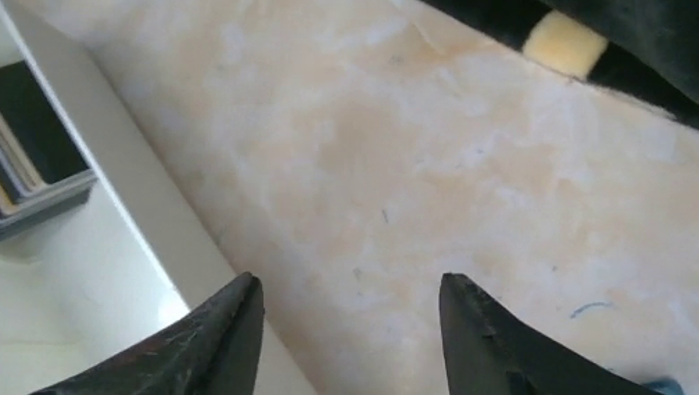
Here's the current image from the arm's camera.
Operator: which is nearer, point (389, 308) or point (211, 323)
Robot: point (211, 323)
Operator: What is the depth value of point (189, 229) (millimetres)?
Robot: 300 mm
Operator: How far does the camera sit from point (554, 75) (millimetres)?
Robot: 291 mm
